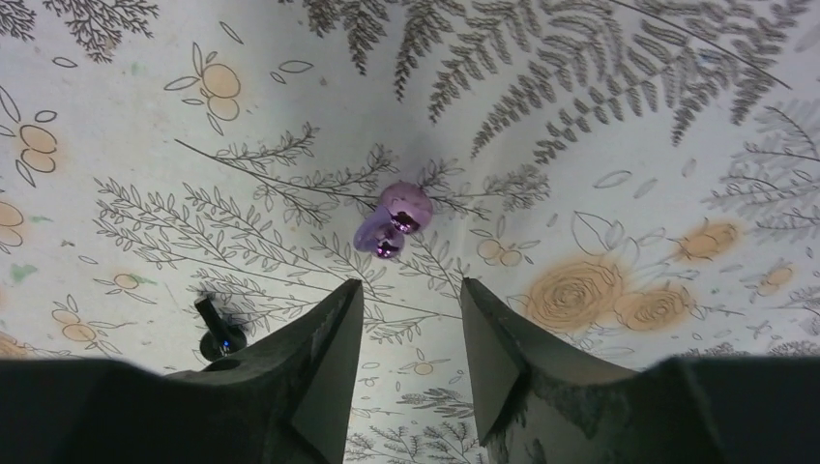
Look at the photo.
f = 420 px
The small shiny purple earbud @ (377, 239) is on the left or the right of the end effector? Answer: left
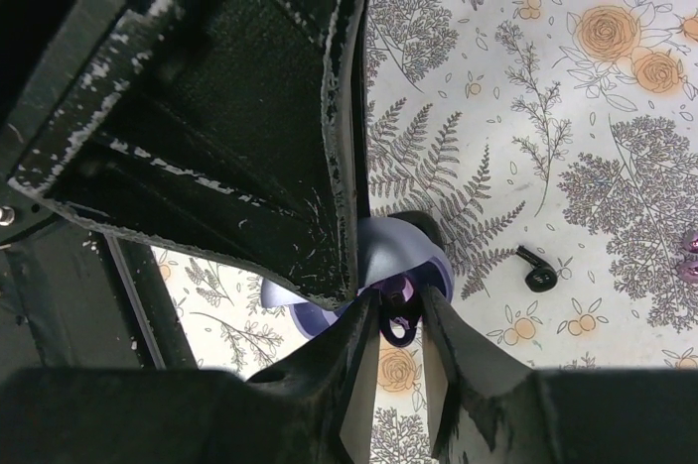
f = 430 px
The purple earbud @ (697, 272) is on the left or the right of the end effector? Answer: right
